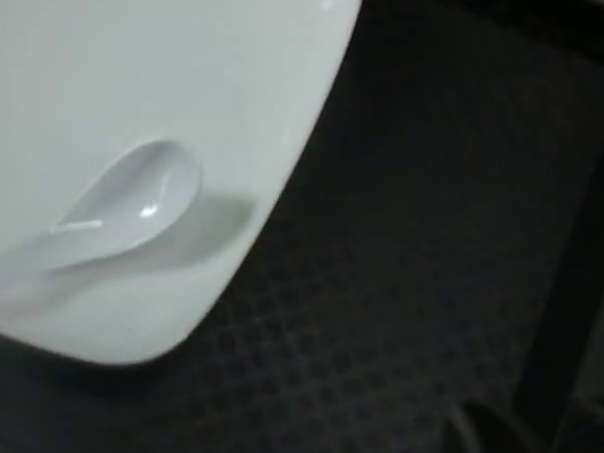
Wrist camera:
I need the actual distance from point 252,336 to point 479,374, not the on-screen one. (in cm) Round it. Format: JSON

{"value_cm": 9}

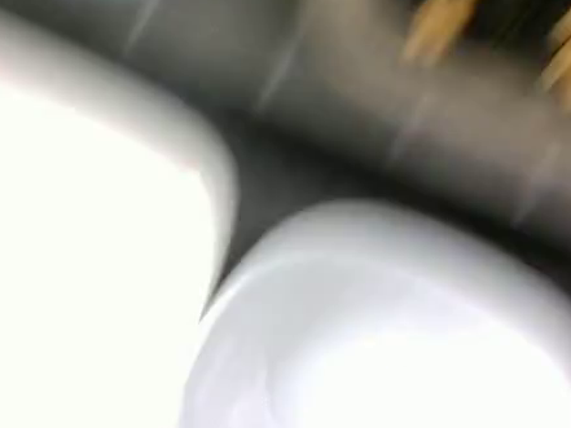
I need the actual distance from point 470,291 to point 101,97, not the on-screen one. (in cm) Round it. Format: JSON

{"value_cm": 13}

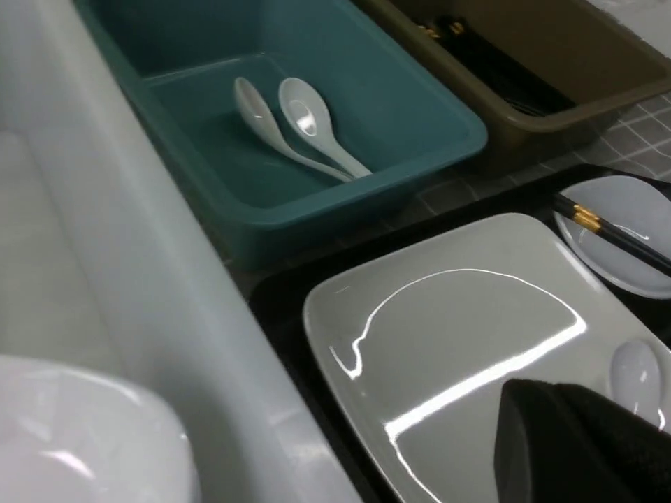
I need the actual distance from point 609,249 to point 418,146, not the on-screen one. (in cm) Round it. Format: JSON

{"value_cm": 18}

